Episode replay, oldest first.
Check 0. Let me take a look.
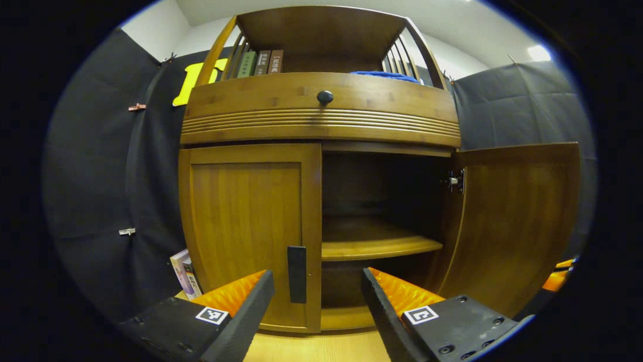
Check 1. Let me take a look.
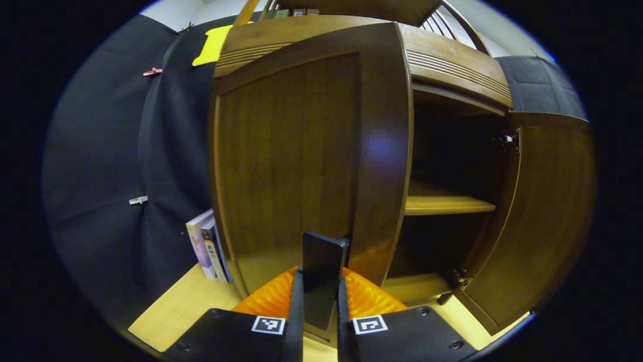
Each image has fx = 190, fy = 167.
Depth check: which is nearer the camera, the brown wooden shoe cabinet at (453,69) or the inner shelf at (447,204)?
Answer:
brown wooden shoe cabinet
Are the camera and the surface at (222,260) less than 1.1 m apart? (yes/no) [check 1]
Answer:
Yes
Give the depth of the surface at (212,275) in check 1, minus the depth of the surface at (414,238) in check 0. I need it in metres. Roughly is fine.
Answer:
0.10
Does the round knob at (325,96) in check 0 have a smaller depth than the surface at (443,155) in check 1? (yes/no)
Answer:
Yes
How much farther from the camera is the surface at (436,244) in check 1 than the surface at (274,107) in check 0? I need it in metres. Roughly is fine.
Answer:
0.19
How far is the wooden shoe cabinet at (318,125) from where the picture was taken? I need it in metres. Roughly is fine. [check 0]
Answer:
0.30
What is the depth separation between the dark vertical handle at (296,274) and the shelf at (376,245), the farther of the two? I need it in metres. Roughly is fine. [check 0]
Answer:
0.08
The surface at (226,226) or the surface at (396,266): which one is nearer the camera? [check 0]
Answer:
surface at (226,226)
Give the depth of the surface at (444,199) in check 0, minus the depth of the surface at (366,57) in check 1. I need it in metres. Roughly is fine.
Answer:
0.22
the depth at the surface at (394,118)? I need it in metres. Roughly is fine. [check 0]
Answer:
0.29
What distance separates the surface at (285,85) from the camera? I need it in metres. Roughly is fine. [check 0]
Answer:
0.30
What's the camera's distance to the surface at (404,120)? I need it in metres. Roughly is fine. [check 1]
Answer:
0.10
